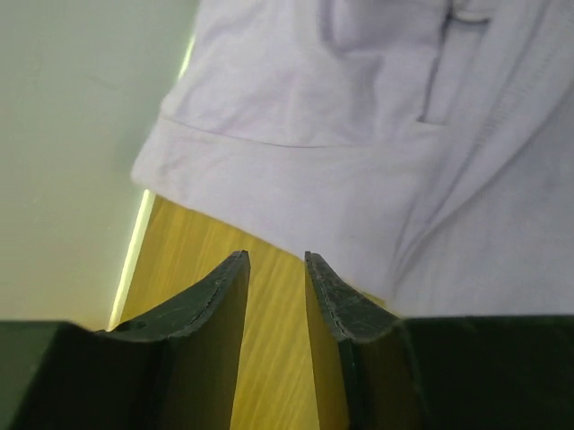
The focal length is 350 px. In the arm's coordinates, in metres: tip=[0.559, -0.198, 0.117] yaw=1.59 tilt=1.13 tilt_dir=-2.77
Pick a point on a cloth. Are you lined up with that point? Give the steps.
Cloth: pixel (375, 136)
Where the gripper would land, going straight down: (363, 259)
Error right in the image ≈ 0.012 m
Error up in the image ≈ 0.076 m
Image right, in the arm's axes = (cos(yaw), sin(yaw)) = (cos(1.59), sin(1.59)) = (-0.019, 1.000)
Image up, in the arm's axes = (-sin(yaw), cos(yaw)) = (-1.000, -0.019)
Move = error right · image right + error up · image up = 0.012 · (-0.019, 1.000) + 0.076 · (-1.000, -0.019) = (-0.076, 0.011) m
Goal = tip + move = (0.559, -0.198) + (-0.076, 0.011) = (0.483, -0.187) m
Length of the move = √((-0.076)² + 0.011²) = 0.077 m
Lined up (within 0.02 m)? 0.077 ≥ 0.02, so no
